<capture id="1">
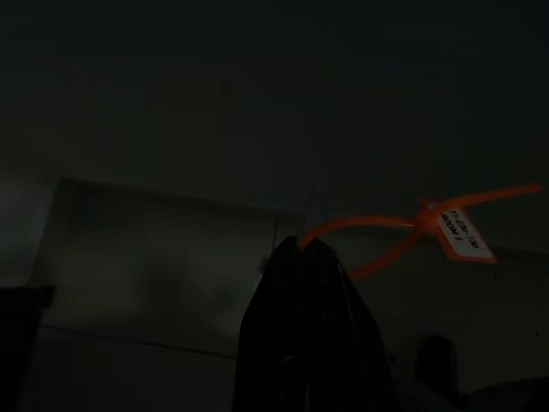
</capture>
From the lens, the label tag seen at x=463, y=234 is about 107 mm away.
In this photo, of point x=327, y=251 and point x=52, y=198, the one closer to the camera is point x=327, y=251.
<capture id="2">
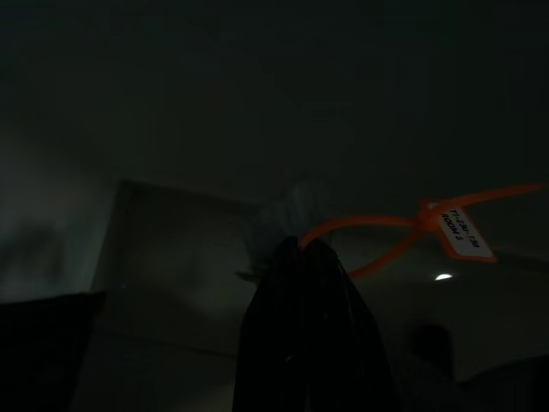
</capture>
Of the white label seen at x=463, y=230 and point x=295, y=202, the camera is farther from point x=295, y=202.
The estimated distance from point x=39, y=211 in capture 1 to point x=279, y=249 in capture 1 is 648 mm.
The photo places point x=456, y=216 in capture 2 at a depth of 109 mm.
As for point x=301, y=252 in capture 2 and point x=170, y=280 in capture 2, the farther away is point x=170, y=280 in capture 2.
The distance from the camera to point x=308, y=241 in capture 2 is 108 mm.
